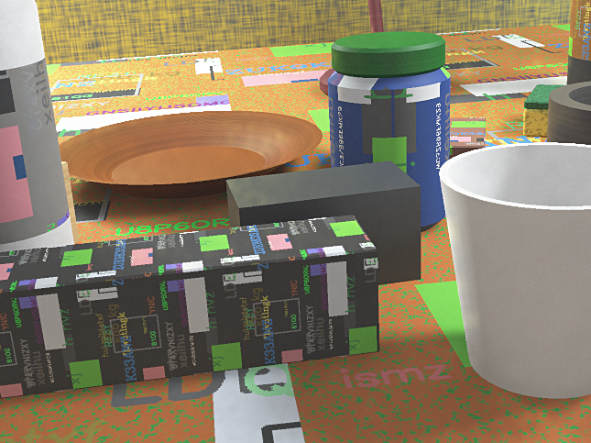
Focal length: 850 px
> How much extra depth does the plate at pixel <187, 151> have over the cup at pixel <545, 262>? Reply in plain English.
My estimate is 35.4 cm.
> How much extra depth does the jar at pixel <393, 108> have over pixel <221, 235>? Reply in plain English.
My estimate is 8.0 cm.
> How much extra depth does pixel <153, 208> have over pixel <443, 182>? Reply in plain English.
My estimate is 22.4 cm.
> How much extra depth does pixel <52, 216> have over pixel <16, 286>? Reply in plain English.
My estimate is 7.1 cm.
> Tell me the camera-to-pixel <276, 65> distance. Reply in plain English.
About 98.2 cm from the camera.
